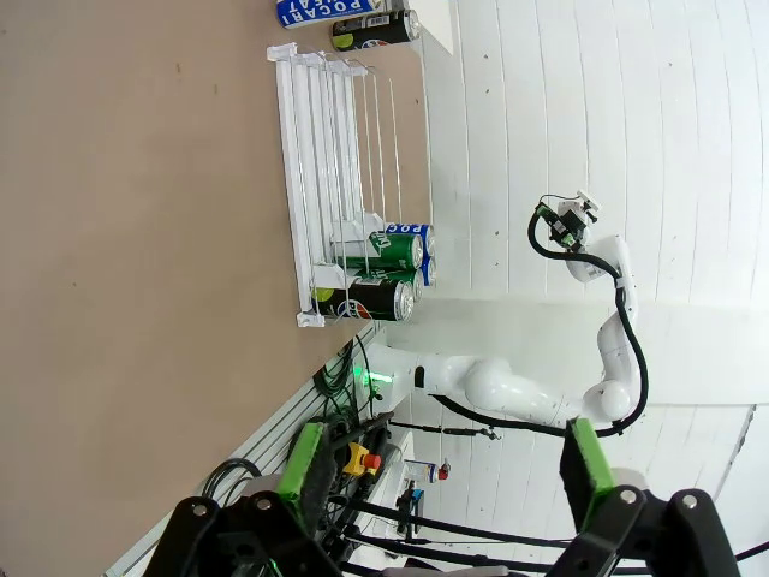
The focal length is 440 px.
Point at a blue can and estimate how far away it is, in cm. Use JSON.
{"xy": [423, 228], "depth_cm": 67.8}
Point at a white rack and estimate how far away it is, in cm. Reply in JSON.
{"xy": [316, 81], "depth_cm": 58.1}
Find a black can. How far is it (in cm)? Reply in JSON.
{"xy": [397, 27], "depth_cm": 57.3}
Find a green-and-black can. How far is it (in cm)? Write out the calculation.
Location: (391, 251)
Edges: (334, 249), (422, 251)
Span in pixels = √((422 − 334)² + (251 − 249)²) = 88 px
Physical span ≈ 13.2 cm
Distance = focal length × physical span ÷ span in pixels = 440 × 13.2 ÷ 88 = 66.0 cm
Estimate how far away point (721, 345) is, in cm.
171.2
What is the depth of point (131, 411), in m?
0.34
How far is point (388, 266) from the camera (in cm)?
63.8
